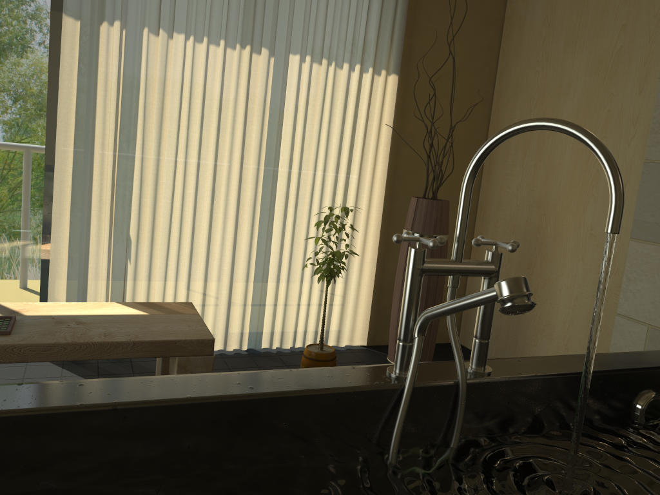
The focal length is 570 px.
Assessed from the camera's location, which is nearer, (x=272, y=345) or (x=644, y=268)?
(x=644, y=268)

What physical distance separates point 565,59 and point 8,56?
9.16 feet

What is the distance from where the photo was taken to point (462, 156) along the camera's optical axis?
3.56 meters

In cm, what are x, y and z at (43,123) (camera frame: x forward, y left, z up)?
(279, 140, 56)

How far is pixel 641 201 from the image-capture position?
2229 millimetres

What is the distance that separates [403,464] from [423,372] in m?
0.16

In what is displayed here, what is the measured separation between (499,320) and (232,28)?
87.8 inches

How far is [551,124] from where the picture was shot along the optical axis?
88 cm

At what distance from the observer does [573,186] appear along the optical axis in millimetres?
2957

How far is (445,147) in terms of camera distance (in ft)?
9.03

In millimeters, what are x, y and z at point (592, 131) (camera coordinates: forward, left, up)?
(2858, -1314, 535)

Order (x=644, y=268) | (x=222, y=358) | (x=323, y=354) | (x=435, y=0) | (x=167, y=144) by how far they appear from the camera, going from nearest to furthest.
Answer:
1. (x=644, y=268)
2. (x=323, y=354)
3. (x=167, y=144)
4. (x=222, y=358)
5. (x=435, y=0)

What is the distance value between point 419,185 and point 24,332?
7.49 feet

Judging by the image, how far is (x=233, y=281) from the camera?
3067mm

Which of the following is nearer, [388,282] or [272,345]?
[272,345]

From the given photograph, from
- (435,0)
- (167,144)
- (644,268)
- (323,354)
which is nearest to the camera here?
(644,268)

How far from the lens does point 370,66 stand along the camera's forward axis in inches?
126

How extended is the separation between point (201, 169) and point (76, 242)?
2.28ft

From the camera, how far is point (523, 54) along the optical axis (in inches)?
131

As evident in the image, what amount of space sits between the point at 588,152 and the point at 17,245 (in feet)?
9.49

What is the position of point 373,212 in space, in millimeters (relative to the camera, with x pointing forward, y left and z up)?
(3339, -254, 154)

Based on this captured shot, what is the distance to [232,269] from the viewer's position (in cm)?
306

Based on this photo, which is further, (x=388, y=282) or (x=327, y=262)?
(x=388, y=282)
